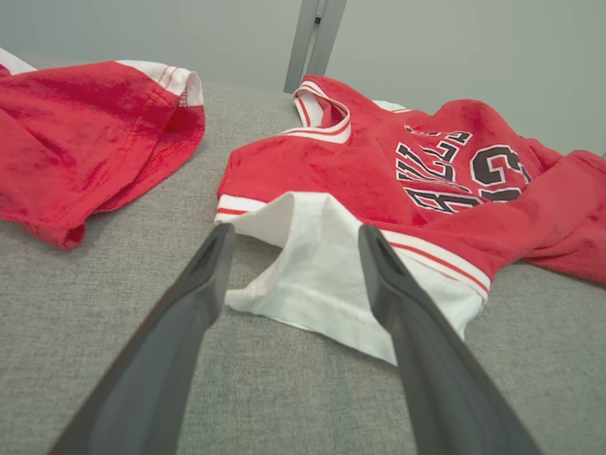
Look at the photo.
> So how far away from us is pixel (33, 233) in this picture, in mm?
133 mm
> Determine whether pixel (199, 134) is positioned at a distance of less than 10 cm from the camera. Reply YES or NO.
NO
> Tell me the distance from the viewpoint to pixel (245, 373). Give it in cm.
13.3 cm
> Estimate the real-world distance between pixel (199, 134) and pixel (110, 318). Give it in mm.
136 mm
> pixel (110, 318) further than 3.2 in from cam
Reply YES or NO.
YES
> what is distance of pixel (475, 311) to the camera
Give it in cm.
16.6 cm
